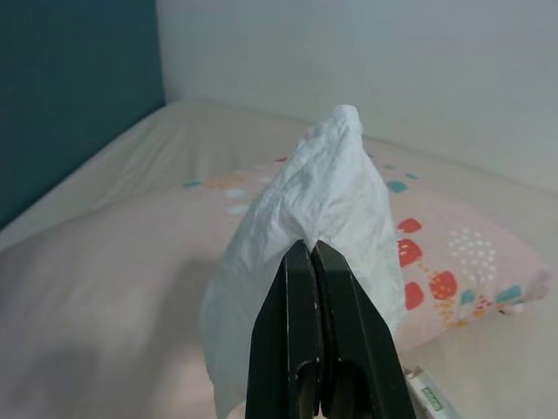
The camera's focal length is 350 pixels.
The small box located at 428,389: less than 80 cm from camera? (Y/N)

Y

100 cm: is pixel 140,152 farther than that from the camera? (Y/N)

N

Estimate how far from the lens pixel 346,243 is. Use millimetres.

123 mm

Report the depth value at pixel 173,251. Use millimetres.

368 mm

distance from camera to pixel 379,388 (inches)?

2.4 in

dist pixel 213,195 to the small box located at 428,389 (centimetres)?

32.6 cm

